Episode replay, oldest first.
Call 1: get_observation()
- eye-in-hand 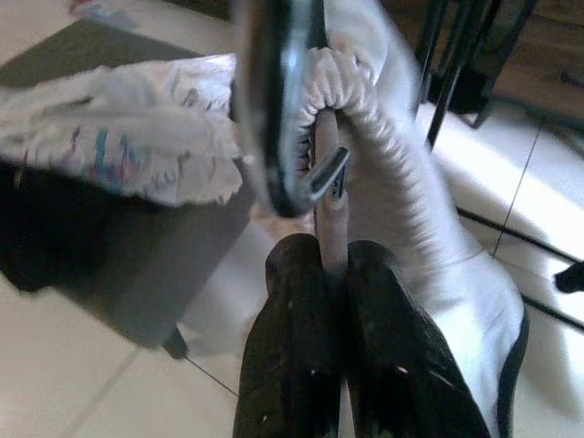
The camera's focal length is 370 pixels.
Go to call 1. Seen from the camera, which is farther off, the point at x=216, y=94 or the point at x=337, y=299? the point at x=216, y=94
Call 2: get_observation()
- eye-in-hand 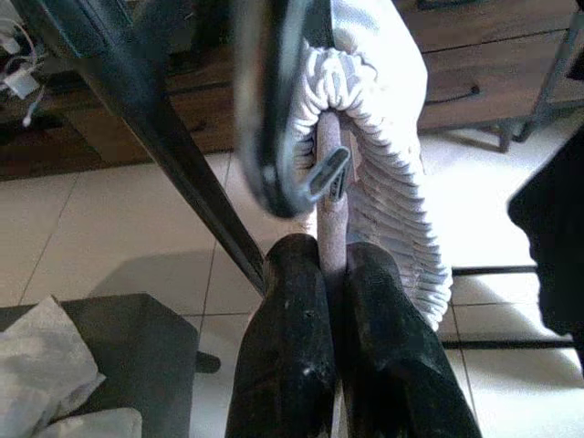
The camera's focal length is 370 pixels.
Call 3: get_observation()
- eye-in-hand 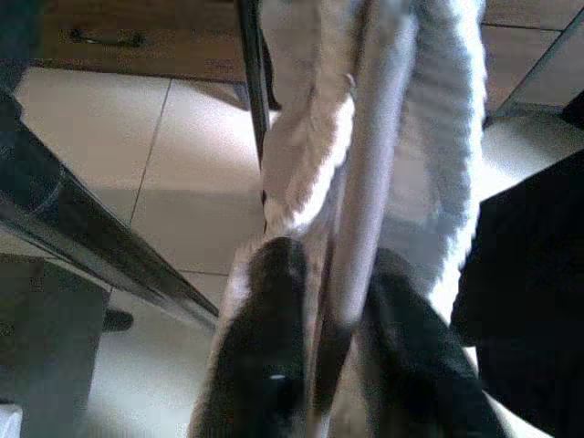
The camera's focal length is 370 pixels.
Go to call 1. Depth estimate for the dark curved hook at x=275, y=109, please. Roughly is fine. around 8 cm
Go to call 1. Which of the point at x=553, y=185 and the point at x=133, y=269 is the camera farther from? the point at x=553, y=185
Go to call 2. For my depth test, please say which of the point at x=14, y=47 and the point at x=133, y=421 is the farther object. the point at x=14, y=47
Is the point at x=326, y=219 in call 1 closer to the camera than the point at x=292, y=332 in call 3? no
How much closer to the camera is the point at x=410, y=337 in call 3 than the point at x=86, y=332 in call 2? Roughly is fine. 47 cm
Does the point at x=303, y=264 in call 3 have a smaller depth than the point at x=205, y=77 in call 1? yes
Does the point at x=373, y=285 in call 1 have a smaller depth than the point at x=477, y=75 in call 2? yes
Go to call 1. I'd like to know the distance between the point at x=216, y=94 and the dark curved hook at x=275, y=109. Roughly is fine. around 53 cm
